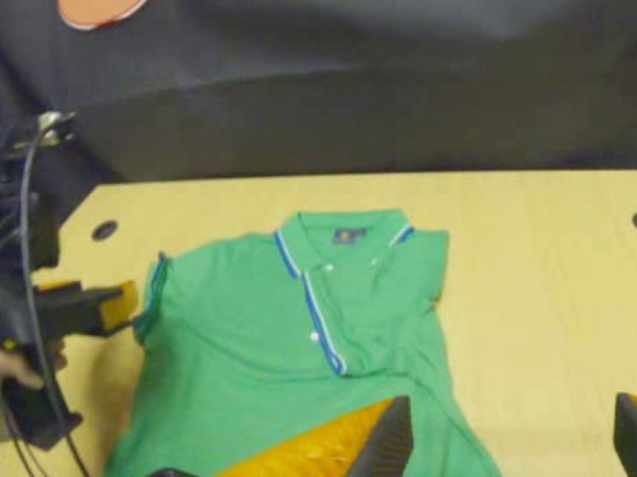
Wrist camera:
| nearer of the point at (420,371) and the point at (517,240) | The point at (420,371) |
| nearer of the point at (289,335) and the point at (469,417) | The point at (469,417) |
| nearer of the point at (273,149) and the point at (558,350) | The point at (558,350) |
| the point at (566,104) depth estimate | 51.1 cm |
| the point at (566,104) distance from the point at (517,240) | 24.4 cm |
